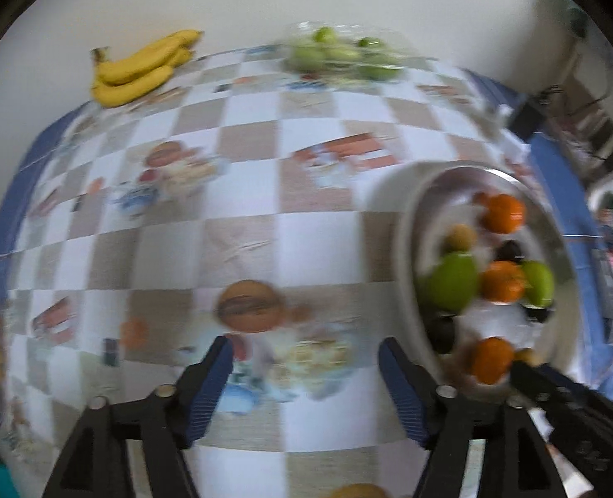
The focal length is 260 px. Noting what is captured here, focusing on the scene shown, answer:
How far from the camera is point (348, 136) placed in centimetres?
24.8

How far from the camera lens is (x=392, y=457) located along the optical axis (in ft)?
0.43

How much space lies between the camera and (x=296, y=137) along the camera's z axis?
0.809ft

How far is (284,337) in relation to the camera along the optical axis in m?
0.17

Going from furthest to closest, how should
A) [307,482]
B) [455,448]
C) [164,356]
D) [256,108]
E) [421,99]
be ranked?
[421,99], [256,108], [164,356], [307,482], [455,448]

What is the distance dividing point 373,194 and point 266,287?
123 mm

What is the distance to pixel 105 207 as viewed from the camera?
0.719 feet

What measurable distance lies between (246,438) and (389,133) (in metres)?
0.32

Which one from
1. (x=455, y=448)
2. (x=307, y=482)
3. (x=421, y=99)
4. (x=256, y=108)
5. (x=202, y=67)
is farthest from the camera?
(x=202, y=67)

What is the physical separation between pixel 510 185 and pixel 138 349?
15.19 inches

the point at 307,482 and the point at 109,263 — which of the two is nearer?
the point at 307,482

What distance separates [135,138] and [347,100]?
0.28m

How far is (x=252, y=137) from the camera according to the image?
24.8 cm

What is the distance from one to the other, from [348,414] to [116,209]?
11.48 inches

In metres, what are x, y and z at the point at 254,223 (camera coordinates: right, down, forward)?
(-0.043, -0.022, 0.208)

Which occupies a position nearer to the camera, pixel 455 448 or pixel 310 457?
pixel 455 448

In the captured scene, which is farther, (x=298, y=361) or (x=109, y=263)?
(x=109, y=263)

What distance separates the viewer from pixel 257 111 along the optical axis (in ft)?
0.87

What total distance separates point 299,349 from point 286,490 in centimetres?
11.3

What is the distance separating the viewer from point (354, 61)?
0.27 metres

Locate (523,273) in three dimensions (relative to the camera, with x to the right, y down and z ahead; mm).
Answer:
(191, 16, 164)

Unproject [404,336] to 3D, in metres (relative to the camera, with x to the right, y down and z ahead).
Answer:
(0.073, 0.064, 0.171)

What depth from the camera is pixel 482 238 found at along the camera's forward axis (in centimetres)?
20.4
